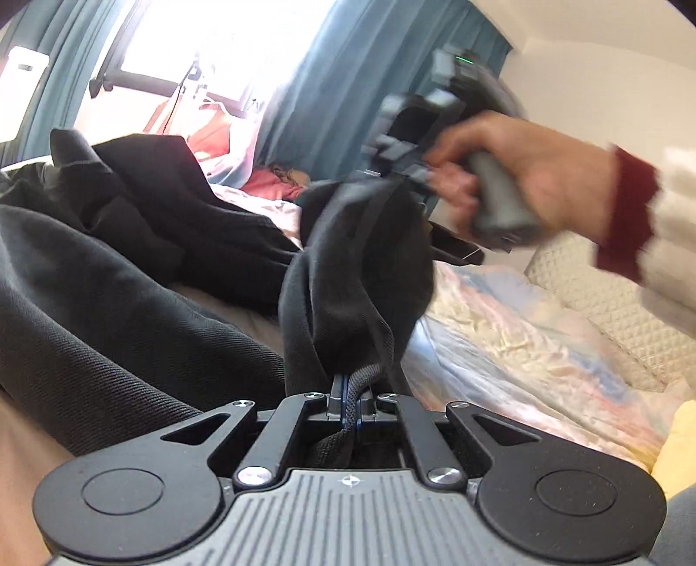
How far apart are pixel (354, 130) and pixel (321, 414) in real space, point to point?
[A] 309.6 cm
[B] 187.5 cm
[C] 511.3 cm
[B]
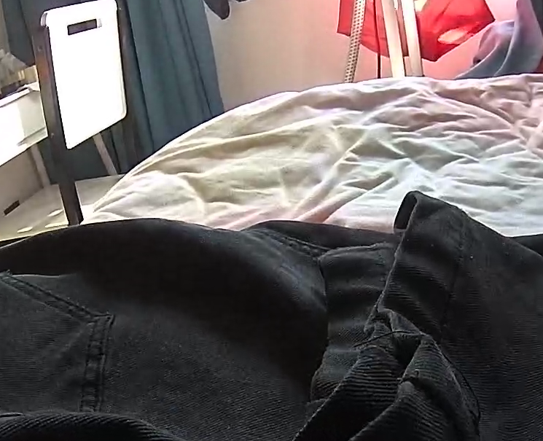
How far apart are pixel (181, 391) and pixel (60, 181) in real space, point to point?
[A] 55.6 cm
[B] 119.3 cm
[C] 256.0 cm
[B]
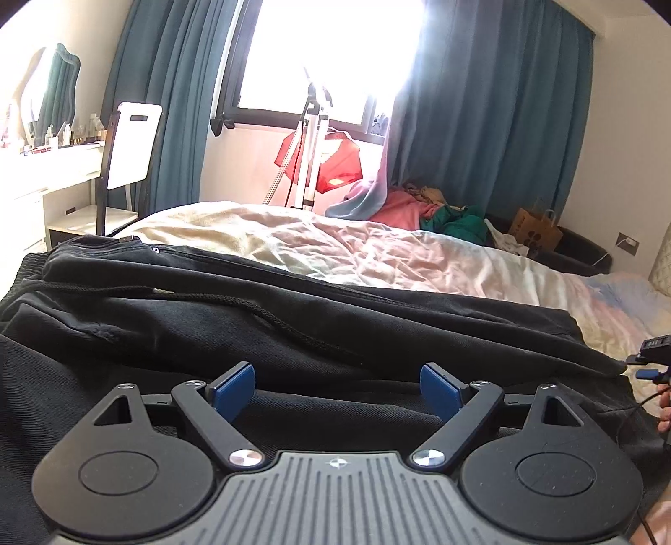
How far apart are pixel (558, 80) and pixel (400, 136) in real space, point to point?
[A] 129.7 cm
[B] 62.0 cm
[A]
